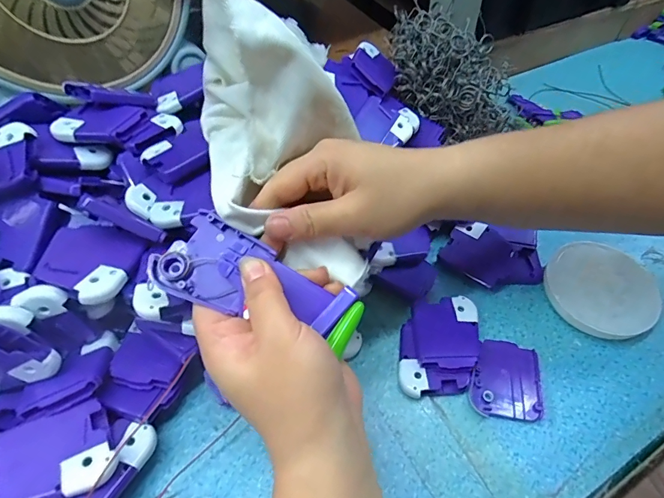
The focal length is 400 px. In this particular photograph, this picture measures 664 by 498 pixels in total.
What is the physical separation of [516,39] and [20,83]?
0.538 m

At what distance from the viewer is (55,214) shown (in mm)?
328

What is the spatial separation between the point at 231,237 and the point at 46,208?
17.2cm

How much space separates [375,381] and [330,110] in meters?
0.200

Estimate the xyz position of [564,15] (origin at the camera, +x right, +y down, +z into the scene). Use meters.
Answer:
(0.318, -0.318, 0.527)

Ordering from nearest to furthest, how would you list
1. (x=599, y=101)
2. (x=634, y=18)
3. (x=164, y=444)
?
(x=164, y=444), (x=599, y=101), (x=634, y=18)

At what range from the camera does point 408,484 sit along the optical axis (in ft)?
0.877

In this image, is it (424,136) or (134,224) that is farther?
(424,136)

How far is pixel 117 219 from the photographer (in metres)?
0.288

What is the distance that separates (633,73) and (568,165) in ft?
1.663

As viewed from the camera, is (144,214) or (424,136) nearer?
(144,214)

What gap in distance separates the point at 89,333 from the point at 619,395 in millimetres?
393

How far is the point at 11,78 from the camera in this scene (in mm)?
351

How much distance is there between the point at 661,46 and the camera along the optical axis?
2.007ft

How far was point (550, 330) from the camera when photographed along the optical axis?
12.85 inches

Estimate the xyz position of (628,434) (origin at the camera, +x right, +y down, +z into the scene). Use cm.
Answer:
(21.6, 13.5, 27.7)

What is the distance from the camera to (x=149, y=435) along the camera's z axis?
27.5cm

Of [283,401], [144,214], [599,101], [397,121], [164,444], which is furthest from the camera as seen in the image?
[599,101]

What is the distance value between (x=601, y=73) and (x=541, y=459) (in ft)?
1.830

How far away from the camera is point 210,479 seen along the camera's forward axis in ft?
0.907

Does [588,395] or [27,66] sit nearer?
[588,395]

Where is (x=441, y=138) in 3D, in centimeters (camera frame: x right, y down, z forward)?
(11.2, -11.2, 39.9)

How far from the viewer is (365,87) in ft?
1.289
